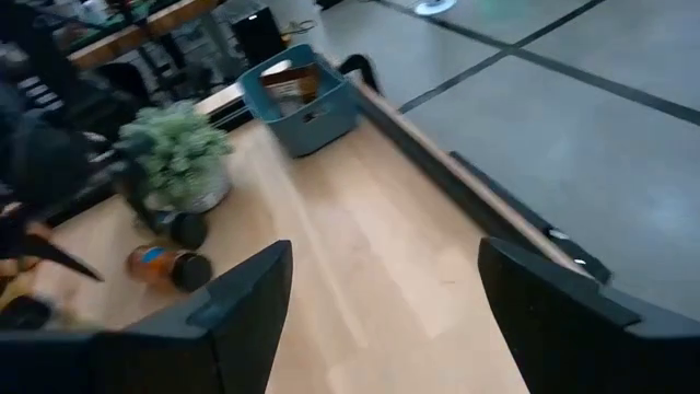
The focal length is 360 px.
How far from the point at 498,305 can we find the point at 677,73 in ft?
6.748

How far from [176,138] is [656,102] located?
1.831 metres

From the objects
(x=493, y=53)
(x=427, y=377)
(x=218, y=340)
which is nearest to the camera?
(x=218, y=340)

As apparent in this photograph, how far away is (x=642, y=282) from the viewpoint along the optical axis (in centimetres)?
103.2

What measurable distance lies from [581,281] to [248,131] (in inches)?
25.32

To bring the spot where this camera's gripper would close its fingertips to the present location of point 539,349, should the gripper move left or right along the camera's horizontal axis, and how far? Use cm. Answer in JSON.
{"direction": "right", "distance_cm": 3.1}

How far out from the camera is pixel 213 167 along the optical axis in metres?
0.477

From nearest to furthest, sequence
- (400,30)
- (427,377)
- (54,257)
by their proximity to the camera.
(427,377), (54,257), (400,30)

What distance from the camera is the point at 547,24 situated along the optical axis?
211.6 cm

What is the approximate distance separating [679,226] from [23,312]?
1556 mm

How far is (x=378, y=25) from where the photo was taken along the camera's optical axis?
290.9 cm

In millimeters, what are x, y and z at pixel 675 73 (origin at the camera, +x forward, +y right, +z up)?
(1519, 1414, 529)

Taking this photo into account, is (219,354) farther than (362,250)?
No

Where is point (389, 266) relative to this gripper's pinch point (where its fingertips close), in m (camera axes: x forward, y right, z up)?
(0.252, 0.032, -0.053)

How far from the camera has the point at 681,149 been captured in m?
1.272

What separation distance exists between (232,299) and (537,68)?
2.184 metres

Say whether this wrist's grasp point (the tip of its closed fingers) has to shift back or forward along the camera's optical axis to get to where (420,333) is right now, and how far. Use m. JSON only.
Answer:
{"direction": "forward", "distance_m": 0.196}

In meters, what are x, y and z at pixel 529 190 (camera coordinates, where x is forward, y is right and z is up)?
(1.374, 0.706, 0.021)

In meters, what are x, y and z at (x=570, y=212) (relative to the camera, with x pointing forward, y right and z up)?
(1.254, 0.791, -0.059)

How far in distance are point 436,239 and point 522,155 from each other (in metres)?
1.329

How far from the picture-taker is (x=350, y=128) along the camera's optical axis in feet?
1.734

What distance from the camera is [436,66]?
86.36 inches

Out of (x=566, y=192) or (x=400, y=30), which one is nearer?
(x=566, y=192)

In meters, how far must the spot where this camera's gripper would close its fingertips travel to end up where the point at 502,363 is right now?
0.221

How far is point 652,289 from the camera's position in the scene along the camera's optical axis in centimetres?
101.3

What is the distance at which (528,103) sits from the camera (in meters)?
1.709

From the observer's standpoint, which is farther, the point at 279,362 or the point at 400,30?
the point at 400,30
